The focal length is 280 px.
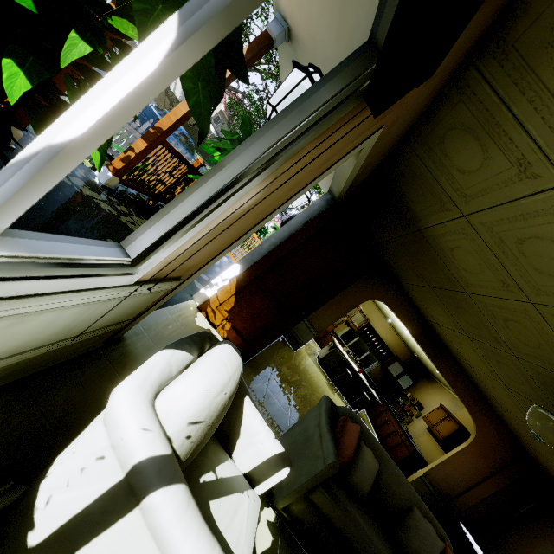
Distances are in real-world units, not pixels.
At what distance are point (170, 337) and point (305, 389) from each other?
353cm

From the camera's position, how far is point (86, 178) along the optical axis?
312cm

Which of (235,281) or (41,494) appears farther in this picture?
(235,281)

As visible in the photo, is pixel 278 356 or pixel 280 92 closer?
pixel 280 92

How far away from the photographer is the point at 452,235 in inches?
116

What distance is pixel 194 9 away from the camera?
48cm

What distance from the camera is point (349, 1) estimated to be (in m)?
2.05

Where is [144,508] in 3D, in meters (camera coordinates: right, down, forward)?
(-0.33, 0.58, 0.69)

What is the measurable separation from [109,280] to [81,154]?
57cm

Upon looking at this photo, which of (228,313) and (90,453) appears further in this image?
(228,313)

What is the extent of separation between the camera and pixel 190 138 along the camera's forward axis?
1232 centimetres

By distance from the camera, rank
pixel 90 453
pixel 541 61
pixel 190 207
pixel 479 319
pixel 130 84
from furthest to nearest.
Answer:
pixel 479 319, pixel 541 61, pixel 190 207, pixel 90 453, pixel 130 84

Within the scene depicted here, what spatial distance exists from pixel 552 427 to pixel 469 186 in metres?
2.71

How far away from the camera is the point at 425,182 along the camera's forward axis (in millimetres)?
2740

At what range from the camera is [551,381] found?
3135 millimetres

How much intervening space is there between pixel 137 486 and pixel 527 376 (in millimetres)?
4689

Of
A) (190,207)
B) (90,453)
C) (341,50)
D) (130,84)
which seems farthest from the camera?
(341,50)

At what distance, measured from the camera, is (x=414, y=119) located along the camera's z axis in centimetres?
216

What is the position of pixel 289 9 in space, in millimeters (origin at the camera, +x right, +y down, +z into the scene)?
(127, -2703, 2795)

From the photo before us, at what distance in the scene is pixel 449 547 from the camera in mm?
2627

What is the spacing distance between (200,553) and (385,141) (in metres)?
2.52

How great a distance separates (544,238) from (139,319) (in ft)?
9.48

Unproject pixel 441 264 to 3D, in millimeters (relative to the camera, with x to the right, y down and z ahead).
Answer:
(2155, -165, 3639)
